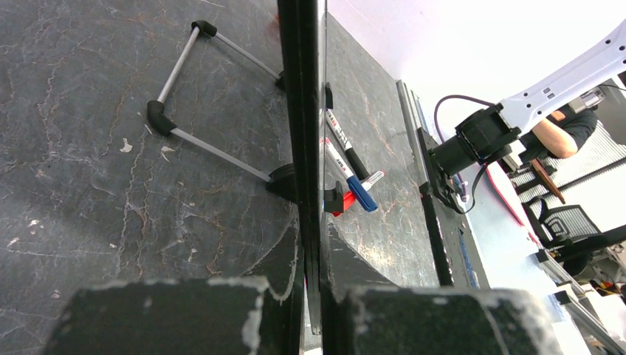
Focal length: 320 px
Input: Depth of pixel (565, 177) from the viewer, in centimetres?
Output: 343.7 cm.
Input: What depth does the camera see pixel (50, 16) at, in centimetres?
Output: 20.5 cm.
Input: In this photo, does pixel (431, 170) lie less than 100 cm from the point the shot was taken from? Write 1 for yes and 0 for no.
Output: 1
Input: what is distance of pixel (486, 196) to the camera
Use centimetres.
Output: 79.4 cm.
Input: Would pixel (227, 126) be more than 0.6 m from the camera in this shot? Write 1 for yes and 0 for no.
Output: 0
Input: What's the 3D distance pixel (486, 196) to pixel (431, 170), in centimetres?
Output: 32.4 cm.
